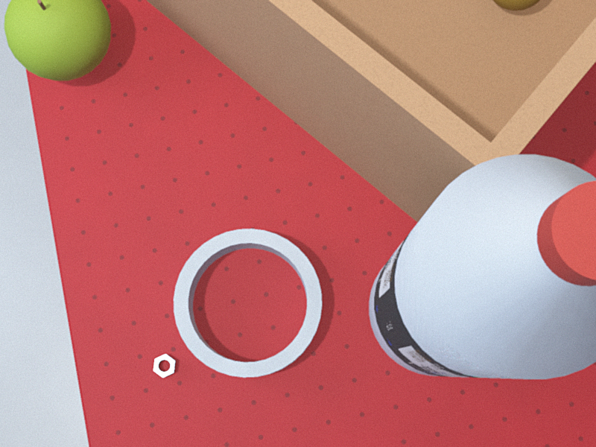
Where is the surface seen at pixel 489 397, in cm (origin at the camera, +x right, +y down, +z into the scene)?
(12.4, 11.3, 54.1)

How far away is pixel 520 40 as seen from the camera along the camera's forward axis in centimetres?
58.1

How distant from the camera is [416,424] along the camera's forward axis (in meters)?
0.538

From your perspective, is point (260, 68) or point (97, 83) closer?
point (260, 68)

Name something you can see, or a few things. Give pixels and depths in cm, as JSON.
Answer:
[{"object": "bottle", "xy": [496, 276], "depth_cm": 28.4}, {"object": "nut", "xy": [158, 363], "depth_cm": 53.9}]

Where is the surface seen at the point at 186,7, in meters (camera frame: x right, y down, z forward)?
(-0.071, -0.137, 0.530)

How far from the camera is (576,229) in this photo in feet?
0.804

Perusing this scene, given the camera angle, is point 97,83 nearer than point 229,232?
No

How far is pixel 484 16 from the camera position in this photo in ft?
1.916

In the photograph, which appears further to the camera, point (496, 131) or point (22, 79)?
point (22, 79)

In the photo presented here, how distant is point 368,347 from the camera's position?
547mm

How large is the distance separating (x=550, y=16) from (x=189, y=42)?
0.255 m

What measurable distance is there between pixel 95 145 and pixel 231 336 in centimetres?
16.1

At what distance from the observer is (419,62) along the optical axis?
22.76 inches

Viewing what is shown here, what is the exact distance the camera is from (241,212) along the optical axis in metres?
0.563

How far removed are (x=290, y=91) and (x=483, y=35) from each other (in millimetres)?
157

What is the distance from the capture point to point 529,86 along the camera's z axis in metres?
0.575

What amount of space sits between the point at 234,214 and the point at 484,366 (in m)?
0.280
